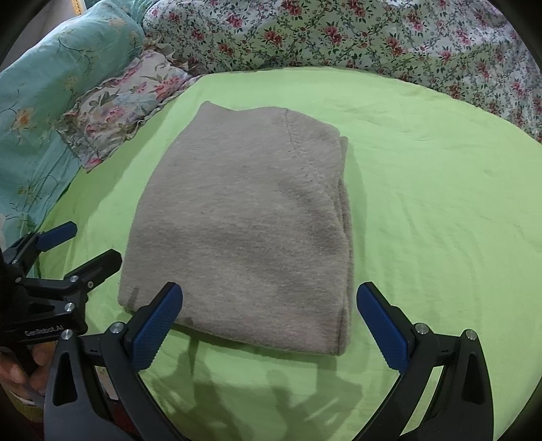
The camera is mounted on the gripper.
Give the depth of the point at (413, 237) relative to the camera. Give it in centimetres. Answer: 18
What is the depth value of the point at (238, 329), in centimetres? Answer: 14
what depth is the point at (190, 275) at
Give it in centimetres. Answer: 16
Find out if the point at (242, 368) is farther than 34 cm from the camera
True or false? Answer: false
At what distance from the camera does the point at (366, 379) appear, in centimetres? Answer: 12
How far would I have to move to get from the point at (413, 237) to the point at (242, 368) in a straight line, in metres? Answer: 0.21
